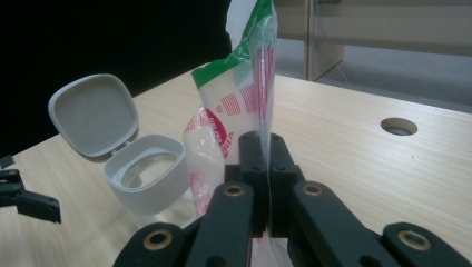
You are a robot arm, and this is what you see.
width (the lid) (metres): 0.074
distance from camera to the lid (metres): 0.234
